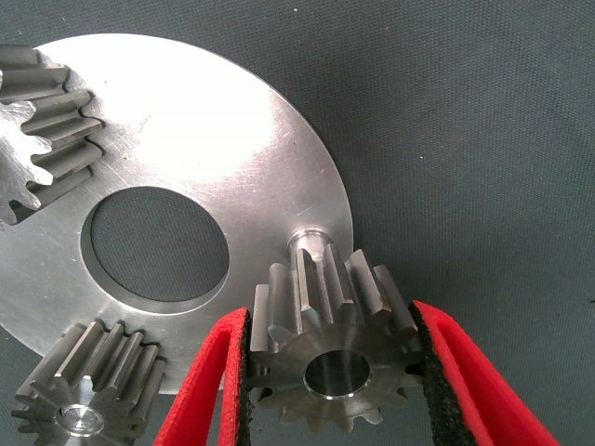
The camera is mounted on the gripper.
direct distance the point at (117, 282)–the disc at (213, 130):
7.2 cm
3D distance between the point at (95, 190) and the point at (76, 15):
5.0 cm
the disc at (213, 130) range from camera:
10.9 cm
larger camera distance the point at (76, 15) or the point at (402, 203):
the point at (402, 203)
